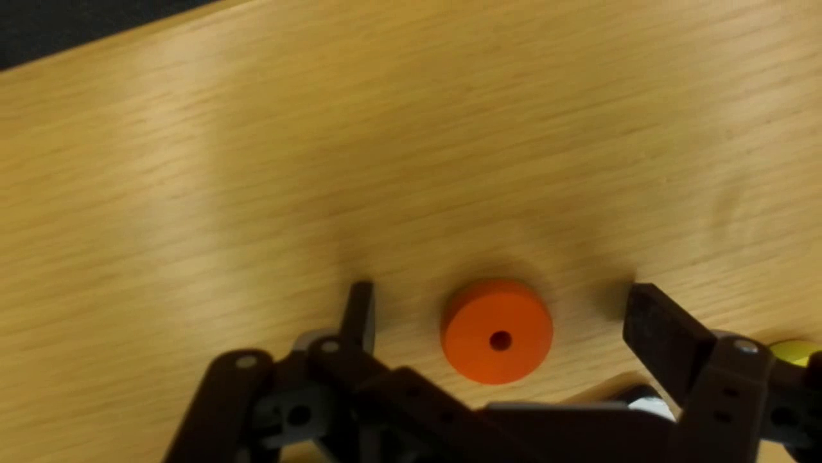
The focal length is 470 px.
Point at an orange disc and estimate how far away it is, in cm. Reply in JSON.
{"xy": [498, 326], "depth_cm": 15.2}
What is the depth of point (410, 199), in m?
0.145
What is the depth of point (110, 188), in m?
0.140
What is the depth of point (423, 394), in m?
0.090
